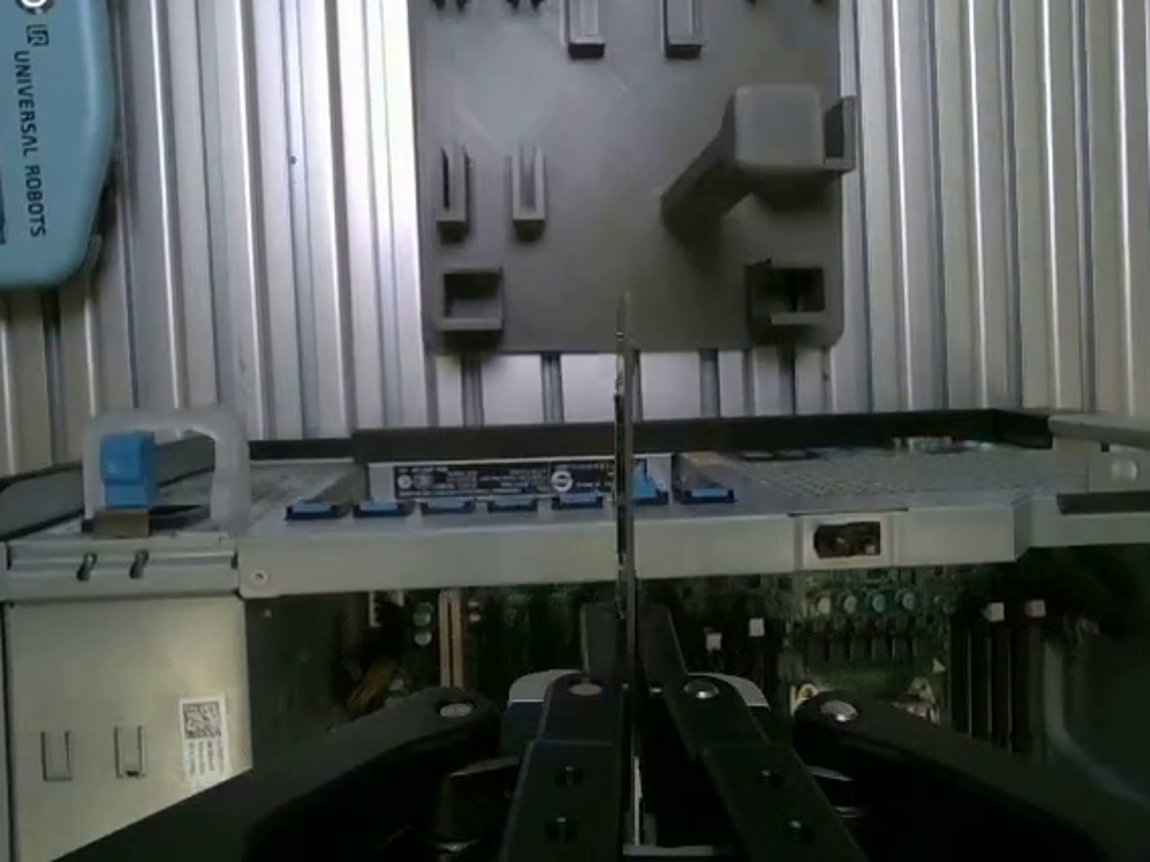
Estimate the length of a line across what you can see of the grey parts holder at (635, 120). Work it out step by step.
Physical span: about 20.2 cm
Edges: (419, 130), (854, 115)
Span in the image = sqrt((854 - 419)^2 + (130 - 115)^2) = 435 px
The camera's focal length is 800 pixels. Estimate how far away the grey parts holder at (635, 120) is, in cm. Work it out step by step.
Depth = focal length * physical span / span in the image = 800 * 20.2 / 435 = 37.1 cm
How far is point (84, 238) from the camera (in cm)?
34.7
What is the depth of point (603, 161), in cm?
38.7
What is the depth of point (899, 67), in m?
0.40
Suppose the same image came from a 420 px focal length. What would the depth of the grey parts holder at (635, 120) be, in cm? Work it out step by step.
Depth = focal length * physical span / span in the image = 420 * 20.2 / 435 = 19.5 cm
